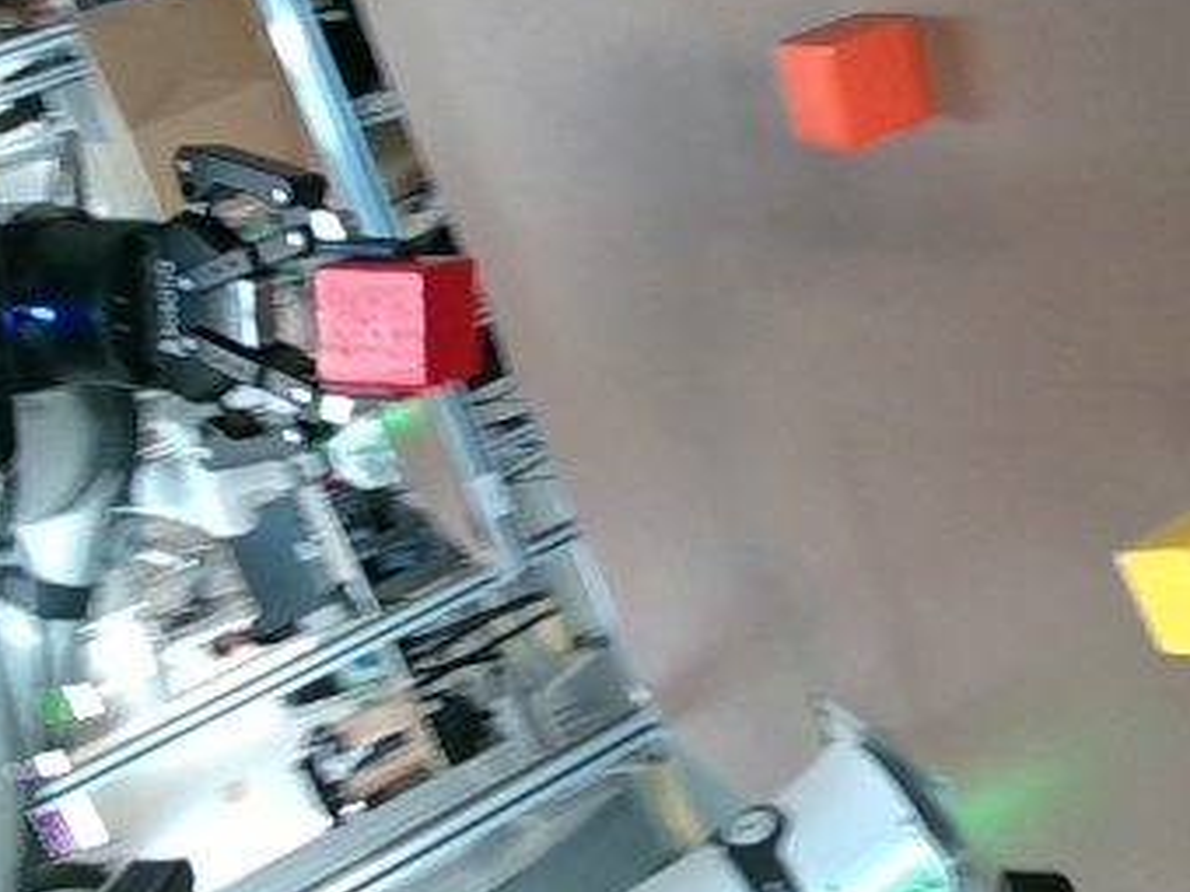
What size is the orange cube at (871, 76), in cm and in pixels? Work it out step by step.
True size ~ 6.6 cm
Opposite edges: (787, 98), (923, 64)
Size in pixels = sqrt((923 - 787)**2 + (98 - 64)**2) = 140 px
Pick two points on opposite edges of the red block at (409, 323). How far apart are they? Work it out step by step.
True size ~ 5.9 cm
Opposite edges: (315, 327), (479, 321)
Size in pixels = sqrt((479 - 315)**2 + (327 - 321)**2) = 164 px
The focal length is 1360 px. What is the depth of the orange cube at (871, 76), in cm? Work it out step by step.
Depth = focal length * true size / size in pixels = 1360 * 6.6 / 140 = 64.1 cm
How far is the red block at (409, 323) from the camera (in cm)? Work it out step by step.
Depth = focal length * true size / size in pixels = 1360 * 5.9 / 164 = 48.9 cm
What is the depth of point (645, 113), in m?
0.952
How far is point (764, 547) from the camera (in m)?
1.108
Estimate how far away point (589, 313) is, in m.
1.251
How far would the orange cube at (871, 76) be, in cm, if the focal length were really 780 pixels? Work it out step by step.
Depth = focal length * true size / size in pixels = 780 * 6.6 / 140 = 36.8 cm
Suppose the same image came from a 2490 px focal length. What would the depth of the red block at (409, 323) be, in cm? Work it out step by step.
Depth = focal length * true size / size in pixels = 2490 * 5.9 / 164 = 89.6 cm
